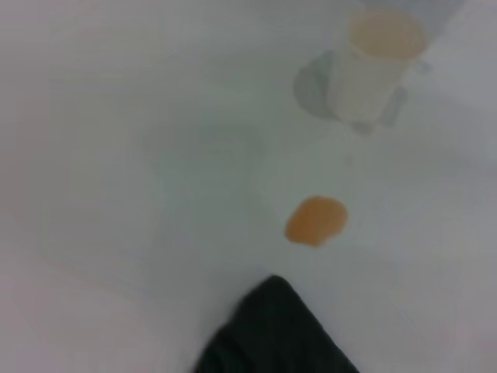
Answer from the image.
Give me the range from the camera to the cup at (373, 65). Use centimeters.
36.3 centimeters.

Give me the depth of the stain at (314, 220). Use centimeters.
36.6 centimeters.

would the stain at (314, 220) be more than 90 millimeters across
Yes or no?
No.

